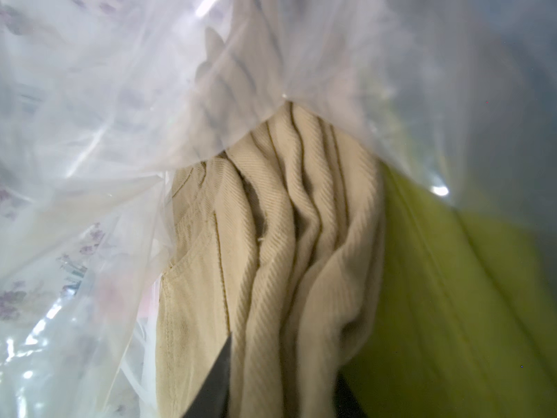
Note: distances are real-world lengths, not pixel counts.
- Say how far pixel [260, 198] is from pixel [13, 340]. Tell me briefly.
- From pixel [260, 198] to pixel [13, 340] it is 70.5 cm.
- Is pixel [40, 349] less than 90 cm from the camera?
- Yes.
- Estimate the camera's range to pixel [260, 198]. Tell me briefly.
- The camera is separated from pixel [260, 198] by 11.1 cm.
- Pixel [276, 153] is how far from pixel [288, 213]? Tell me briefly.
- The distance separating pixel [288, 213] and pixel [276, 153] is roughly 3.2 cm.
